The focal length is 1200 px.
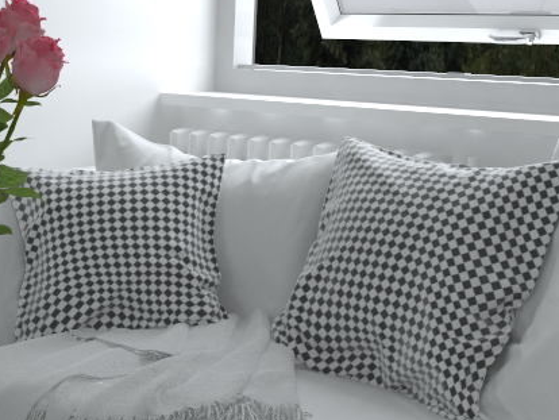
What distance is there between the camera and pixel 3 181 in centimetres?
130

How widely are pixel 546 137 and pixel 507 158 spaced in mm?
98

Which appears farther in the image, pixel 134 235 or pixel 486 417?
pixel 134 235

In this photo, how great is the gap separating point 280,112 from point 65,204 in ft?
2.32

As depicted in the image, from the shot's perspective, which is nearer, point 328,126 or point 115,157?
point 115,157

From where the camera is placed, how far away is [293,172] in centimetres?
248

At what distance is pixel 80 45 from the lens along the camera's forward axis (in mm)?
2876

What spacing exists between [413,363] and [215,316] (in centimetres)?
45

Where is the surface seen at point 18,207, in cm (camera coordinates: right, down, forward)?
(-53, -1, 241)

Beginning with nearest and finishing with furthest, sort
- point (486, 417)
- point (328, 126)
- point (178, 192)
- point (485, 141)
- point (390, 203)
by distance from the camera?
point (486, 417) → point (390, 203) → point (178, 192) → point (485, 141) → point (328, 126)

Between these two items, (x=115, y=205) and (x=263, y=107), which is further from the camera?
(x=263, y=107)

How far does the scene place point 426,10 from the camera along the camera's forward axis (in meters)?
3.29

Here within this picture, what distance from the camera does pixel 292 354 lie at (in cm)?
223

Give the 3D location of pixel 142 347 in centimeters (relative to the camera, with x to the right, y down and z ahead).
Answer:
(-25, 25, 219)

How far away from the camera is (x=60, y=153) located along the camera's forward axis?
2866 millimetres

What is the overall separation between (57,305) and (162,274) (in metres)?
0.22

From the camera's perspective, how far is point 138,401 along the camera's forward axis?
1.91 meters

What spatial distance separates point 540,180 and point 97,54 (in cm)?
123

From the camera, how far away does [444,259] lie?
210 cm

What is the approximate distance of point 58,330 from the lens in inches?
91.6

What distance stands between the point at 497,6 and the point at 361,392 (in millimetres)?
1400

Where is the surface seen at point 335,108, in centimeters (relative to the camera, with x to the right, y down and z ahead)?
(13, -23, 277)

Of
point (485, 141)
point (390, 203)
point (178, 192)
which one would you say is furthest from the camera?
point (485, 141)
